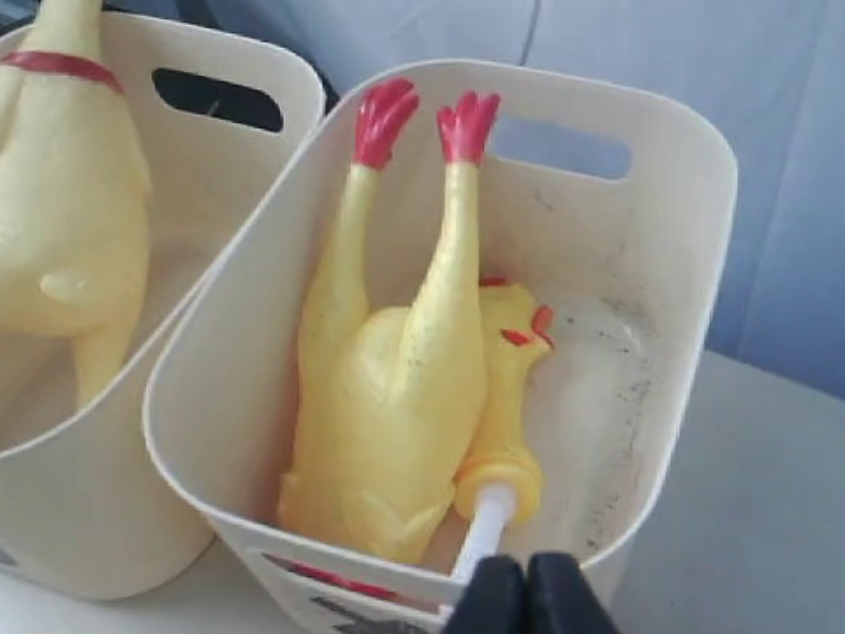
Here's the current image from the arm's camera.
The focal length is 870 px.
Estimate the camera's range to the feet at 389,104.
a. 789 mm b. 1658 mm c. 375 mm d. 3485 mm
c. 375 mm
Could a parallel gripper set to 10 mm close around the feet at 389,104?
a. Yes b. No
b. No
Whats the length of the feet at 389,104
a. 41 mm b. 78 mm
a. 41 mm
